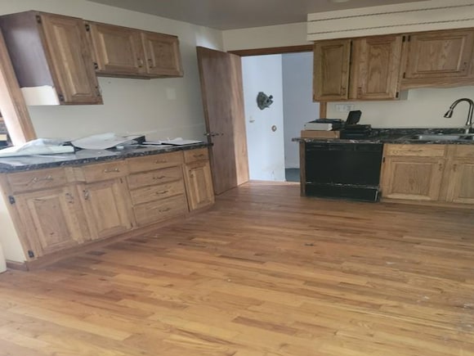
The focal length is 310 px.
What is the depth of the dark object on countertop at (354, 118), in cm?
378.3
